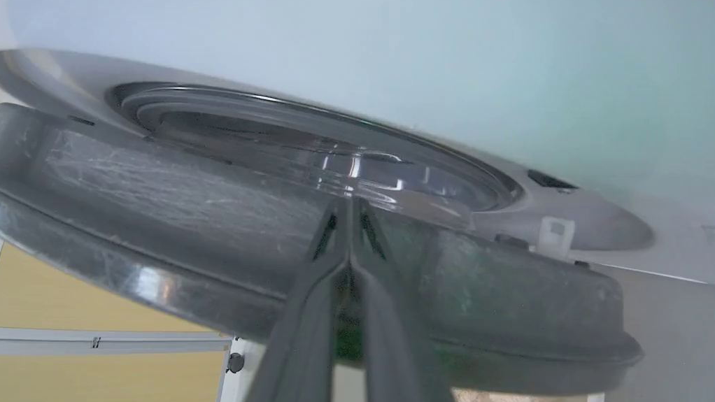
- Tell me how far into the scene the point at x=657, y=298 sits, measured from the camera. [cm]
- Maybe 49.4 cm.
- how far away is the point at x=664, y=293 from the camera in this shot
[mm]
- 489 mm from the camera.
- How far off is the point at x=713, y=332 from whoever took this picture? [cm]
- 44.8 cm, roughly.
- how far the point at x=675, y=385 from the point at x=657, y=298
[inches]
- I get 4.5 in.
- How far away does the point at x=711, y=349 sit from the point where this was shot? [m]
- Roughly 0.446 m.
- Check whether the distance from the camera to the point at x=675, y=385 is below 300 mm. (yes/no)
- No.
